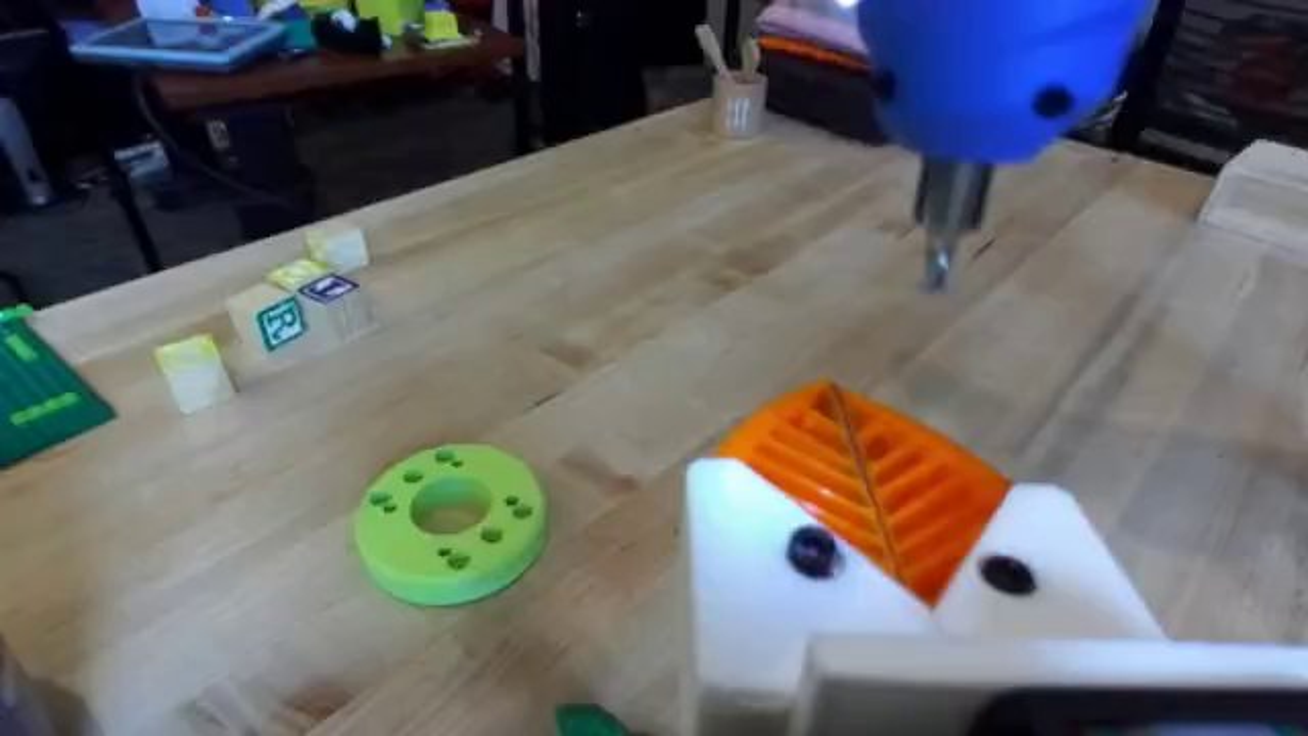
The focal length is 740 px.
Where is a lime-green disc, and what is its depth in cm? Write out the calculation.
Location: (452, 508)
Endpoints: (354, 525), (544, 525)
Apparent span = 544 - 354 = 190 px
Real span: about 9.0 cm
Distance = focal length * real span / apparent span = 740 * 9.0 / 190 = 35.1 cm
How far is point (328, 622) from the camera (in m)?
0.333
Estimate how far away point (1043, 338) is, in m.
0.535
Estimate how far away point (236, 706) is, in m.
0.301
